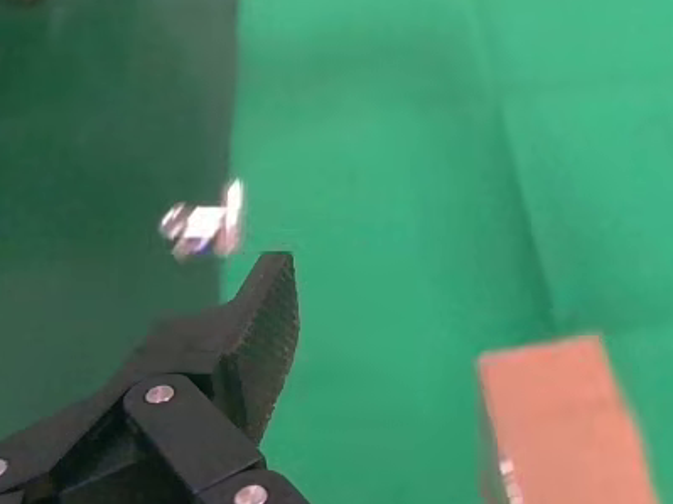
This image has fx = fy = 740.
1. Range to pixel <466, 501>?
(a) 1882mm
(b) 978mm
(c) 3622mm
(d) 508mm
(d)
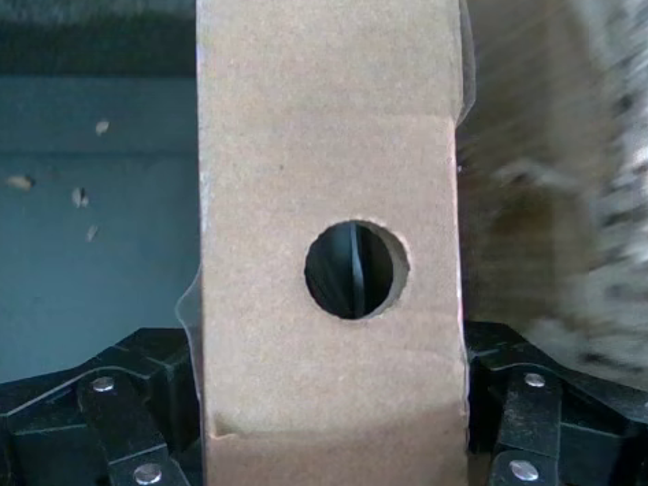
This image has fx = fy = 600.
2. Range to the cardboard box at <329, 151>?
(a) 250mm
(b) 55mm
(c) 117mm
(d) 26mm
(c)
